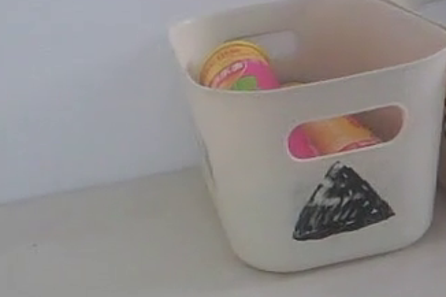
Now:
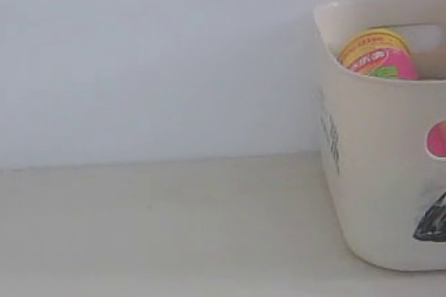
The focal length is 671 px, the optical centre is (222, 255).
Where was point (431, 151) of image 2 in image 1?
[294, 154]
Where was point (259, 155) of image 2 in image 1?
[141, 177]
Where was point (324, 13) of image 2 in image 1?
[179, 31]
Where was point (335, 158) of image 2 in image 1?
[210, 171]
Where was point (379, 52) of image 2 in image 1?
[238, 64]
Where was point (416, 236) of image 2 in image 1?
[296, 237]
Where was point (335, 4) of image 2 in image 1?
[189, 22]
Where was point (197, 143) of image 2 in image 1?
[76, 173]
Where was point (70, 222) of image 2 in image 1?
out of view
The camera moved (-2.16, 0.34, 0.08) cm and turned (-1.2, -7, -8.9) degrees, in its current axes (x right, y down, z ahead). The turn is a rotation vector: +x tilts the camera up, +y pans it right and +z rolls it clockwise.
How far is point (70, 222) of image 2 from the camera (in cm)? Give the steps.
In image 1: out of view, so can't triangulate
Depth ≈ 57.9 cm
